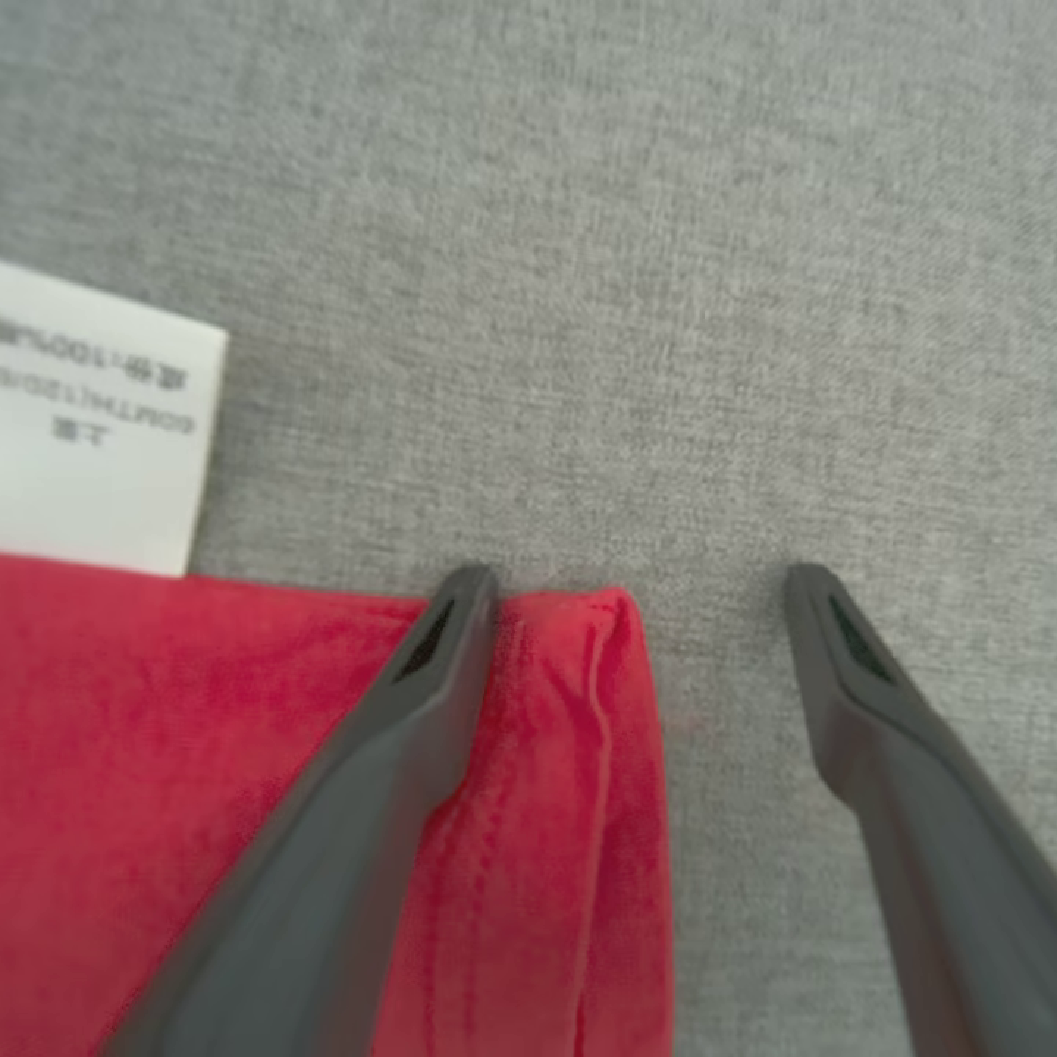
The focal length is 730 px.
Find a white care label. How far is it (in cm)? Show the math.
Position in the image: (68, 411)
Edges: (52, 557), (87, 288)
Size in the image = √((87 − 52)² + (557 − 288)²) = 271 px
True size ≈ 3.1 cm
Depth = focal length × true size ÷ size in the image = 730 × 3.1 ÷ 271 = 8.4 cm
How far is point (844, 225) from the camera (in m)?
0.107
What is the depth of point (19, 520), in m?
0.081
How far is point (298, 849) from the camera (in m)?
0.065
